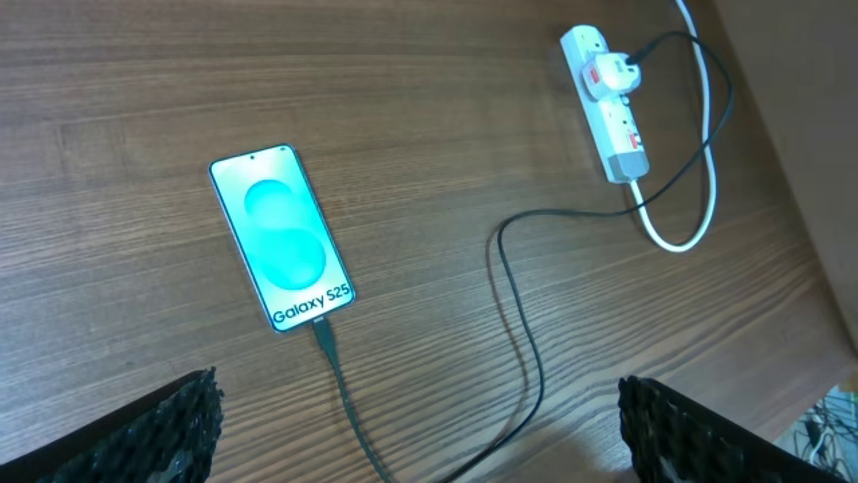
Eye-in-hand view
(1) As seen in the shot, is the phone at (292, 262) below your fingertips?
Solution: no
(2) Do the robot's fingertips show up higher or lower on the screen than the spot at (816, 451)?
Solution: higher
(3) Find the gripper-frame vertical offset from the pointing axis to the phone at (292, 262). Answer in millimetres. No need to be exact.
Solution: down by 94
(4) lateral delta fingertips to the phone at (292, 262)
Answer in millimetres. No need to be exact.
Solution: left by 109
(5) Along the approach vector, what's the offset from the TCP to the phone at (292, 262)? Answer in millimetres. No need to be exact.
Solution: 233
